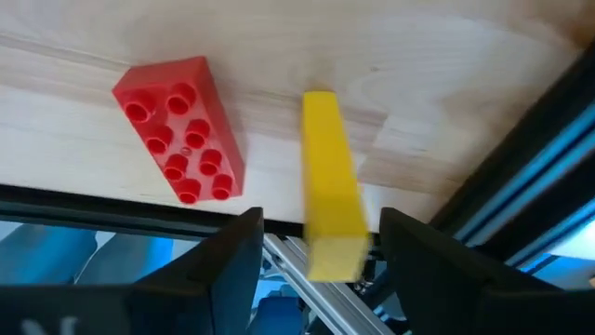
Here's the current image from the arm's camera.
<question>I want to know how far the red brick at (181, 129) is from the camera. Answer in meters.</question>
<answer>0.119m</answer>
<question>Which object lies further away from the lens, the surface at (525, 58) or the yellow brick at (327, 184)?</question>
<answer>the surface at (525, 58)</answer>
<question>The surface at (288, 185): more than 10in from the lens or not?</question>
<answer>nope</answer>
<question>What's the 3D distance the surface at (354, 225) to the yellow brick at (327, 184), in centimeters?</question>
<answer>1.6cm</answer>
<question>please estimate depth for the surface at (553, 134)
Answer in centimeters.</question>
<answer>13.2cm</answer>
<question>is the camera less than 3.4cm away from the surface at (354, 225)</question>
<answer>nope</answer>
